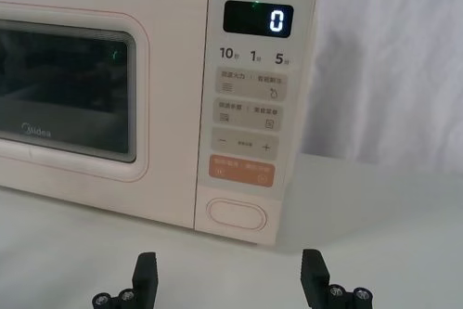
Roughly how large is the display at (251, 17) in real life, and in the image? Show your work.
True span ≈ 5.3 cm
Edge pixels: (223, 14), (292, 22)
Span in pixels = √((292 − 223)² + (22 − 14)²) = 69 px
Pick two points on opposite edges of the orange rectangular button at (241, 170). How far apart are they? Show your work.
True span ≈ 5.9 cm
Edge pixels: (208, 165), (273, 176)
Span in pixels = √((273 − 208)² + (176 − 165)²) = 66 px
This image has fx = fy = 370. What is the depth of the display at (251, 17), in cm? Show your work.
Distance = focal length × true span ÷ span in pixels = 370 × 5.3 ÷ 69 = 28.4 cm
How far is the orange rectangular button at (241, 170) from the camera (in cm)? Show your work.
Distance = focal length × true span ÷ span in pixels = 370 × 5.9 ÷ 66 = 33.1 cm
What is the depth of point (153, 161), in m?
0.352
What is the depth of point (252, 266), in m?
0.345
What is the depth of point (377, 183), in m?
0.516
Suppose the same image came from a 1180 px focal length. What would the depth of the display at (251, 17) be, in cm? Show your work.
Distance = focal length × true span ÷ span in pixels = 1180 × 5.3 ÷ 69 = 90.6 cm
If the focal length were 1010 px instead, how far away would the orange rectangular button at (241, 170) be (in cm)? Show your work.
Distance = focal length × true span ÷ span in pixels = 1010 × 5.9 ÷ 66 = 90.3 cm
